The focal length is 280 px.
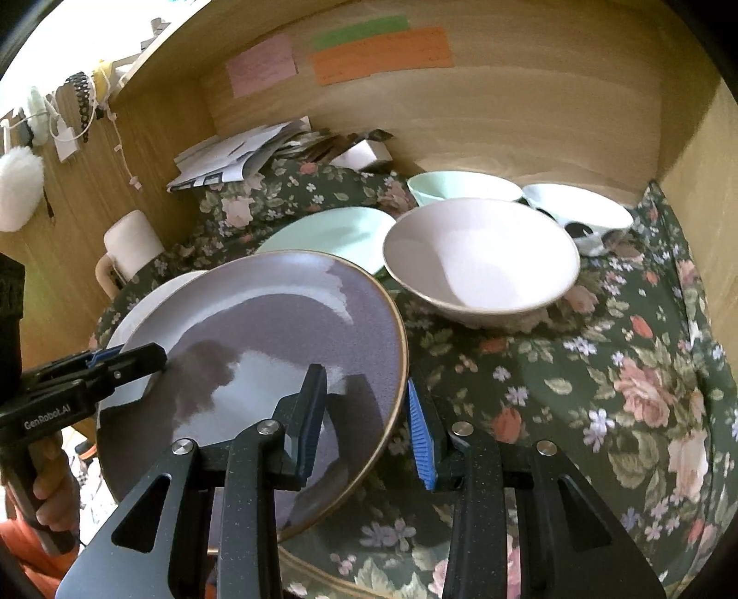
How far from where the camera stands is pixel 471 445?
0.219 ft

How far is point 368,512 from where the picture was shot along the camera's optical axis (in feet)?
0.416

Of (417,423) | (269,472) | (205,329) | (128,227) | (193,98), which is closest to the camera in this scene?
(269,472)

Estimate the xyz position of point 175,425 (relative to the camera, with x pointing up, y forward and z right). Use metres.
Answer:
(-0.067, 0.123, -0.103)

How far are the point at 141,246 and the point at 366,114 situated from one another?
1.266 ft

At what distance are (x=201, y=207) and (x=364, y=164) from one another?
0.863 feet

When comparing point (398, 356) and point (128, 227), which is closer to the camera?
point (398, 356)

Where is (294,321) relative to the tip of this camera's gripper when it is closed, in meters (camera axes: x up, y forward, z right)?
(0.028, 0.030, -0.040)

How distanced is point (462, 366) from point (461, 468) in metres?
0.127

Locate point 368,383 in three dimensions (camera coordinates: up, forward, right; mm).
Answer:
(-33, 116, 3)

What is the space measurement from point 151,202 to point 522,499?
0.559 meters

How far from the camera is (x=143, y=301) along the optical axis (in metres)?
0.324

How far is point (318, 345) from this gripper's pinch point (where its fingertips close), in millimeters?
31

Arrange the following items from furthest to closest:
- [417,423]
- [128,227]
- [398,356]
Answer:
1. [128,227]
2. [398,356]
3. [417,423]

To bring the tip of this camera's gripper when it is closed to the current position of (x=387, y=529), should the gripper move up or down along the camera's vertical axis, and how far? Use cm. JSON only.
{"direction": "down", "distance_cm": 8.3}

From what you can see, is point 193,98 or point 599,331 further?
point 193,98

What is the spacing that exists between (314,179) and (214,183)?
13.9 centimetres

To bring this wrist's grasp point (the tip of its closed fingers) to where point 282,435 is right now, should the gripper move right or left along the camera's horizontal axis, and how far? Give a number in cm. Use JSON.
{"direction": "left", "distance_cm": 2.4}

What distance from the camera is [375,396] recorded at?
110 millimetres

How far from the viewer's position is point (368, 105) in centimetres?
34.9

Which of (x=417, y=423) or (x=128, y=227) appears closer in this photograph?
(x=417, y=423)

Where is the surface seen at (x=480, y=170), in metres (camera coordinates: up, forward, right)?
(0.198, 0.358, 0.175)

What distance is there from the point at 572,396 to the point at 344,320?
0.499 ft

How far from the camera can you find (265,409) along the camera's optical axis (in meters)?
0.126

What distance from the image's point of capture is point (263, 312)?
0.562ft

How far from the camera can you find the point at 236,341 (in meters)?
0.162

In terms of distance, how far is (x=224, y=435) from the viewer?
11.8 cm
